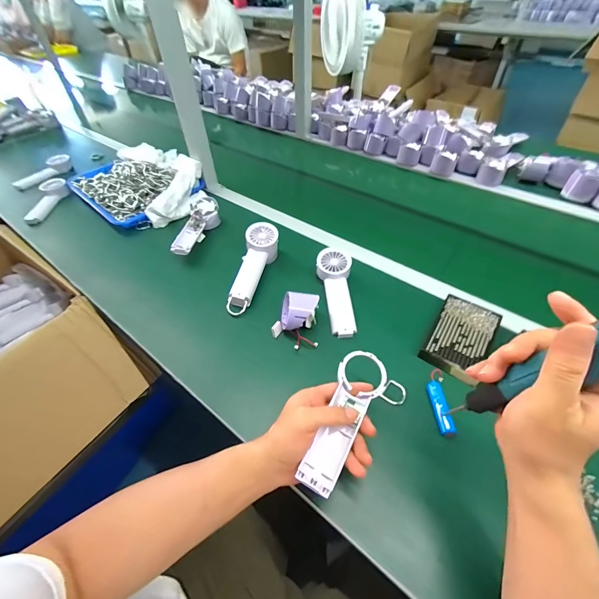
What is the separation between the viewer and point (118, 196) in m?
0.764

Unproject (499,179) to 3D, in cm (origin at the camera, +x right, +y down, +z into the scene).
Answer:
(53.8, -32.3, 81.5)

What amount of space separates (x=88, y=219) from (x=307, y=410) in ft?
2.525

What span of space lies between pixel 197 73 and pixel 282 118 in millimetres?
552

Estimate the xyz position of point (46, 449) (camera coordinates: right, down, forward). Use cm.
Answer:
(-52.6, 31.0, 64.5)

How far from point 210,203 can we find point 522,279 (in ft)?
3.296

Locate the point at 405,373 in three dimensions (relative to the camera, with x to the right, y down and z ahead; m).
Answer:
(0.160, 0.112, 0.469)

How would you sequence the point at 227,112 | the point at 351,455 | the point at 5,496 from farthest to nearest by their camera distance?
the point at 227,112 → the point at 5,496 → the point at 351,455

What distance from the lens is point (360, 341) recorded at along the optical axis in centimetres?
51.1

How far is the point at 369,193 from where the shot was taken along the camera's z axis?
1153mm

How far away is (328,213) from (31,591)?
1.197m

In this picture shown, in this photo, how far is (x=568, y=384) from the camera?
0.212 metres

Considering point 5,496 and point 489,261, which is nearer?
point 5,496

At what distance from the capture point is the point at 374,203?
116.8cm

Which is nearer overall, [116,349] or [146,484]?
[146,484]

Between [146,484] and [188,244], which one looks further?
[188,244]

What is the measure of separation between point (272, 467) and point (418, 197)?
1.014 metres

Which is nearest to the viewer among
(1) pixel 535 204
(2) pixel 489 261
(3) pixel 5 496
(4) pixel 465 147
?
(3) pixel 5 496

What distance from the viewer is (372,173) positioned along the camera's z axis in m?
1.100

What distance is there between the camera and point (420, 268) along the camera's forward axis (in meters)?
1.226

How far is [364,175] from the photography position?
1.123 metres

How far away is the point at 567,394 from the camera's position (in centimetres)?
21.4

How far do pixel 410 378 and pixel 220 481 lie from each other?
29.1 centimetres
